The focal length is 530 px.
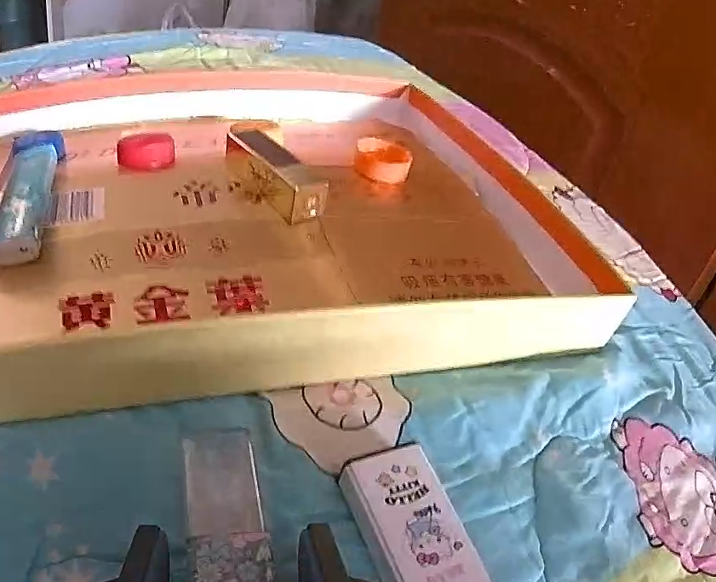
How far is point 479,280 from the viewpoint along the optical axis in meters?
0.23

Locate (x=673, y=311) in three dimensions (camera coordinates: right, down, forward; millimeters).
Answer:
(198, 1, 283)

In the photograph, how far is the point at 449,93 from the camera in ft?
1.67

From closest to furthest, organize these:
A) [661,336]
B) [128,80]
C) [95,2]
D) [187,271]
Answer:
[187,271] → [661,336] → [128,80] → [95,2]

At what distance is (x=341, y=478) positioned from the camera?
13.8 cm

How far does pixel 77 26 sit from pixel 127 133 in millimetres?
1818

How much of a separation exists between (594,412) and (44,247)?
22.9 centimetres

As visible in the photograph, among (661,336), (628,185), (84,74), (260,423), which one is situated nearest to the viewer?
(260,423)

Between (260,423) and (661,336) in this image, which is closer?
(260,423)

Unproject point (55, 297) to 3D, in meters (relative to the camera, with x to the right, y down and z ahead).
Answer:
(-0.108, -0.001, 0.167)

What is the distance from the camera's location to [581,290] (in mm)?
231

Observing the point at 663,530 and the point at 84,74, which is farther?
the point at 84,74

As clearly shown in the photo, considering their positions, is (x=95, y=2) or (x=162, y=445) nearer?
(x=162, y=445)

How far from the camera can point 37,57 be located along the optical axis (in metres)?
0.44

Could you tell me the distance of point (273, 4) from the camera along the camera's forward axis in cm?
130.0

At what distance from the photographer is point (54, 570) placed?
0.10 m

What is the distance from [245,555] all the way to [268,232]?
14.4cm

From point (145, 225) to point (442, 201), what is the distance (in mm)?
154

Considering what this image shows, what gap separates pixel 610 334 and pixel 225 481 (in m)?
0.18

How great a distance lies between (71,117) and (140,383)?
0.738ft

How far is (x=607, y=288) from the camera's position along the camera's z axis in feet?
0.71

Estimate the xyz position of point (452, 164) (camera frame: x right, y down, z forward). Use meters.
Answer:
(0.060, -0.079, 0.315)

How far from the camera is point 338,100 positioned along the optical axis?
34.1 centimetres
